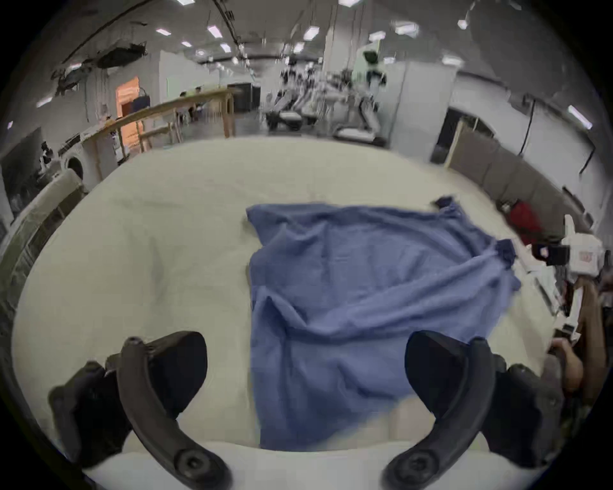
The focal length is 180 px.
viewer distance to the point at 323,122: 3.75 m
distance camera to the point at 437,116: 1.71 m
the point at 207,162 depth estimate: 0.45 m
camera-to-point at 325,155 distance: 0.59 m
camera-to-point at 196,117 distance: 4.25 m
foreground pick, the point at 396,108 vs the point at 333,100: the point at 396,108
